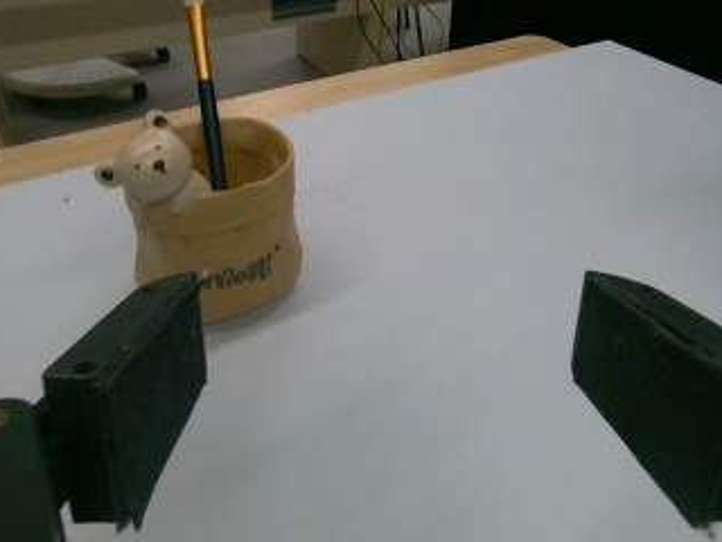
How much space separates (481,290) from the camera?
0.28m

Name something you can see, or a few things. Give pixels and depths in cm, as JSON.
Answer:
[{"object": "pot", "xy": [224, 226], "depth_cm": 20.9}]

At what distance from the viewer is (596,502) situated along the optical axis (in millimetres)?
194

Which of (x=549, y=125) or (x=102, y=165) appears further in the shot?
(x=549, y=125)

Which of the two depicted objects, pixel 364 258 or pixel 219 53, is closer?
pixel 364 258

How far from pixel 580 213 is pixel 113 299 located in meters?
0.29

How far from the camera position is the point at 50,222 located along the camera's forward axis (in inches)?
11.72

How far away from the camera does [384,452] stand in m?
0.20

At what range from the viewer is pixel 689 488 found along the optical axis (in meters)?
0.07

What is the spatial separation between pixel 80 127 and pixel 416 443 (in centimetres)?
171.5

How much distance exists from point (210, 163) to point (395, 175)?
15.6 centimetres

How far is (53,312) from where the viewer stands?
0.809 ft

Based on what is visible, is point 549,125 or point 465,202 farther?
point 549,125

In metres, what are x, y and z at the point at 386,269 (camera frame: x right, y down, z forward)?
(0.014, -0.001, 0.283)

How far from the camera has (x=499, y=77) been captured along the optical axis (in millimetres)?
490

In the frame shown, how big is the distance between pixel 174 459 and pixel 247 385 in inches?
1.71

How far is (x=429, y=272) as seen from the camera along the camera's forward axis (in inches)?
11.17

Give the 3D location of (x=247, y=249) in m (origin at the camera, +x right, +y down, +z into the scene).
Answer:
(-0.052, -0.010, 0.222)
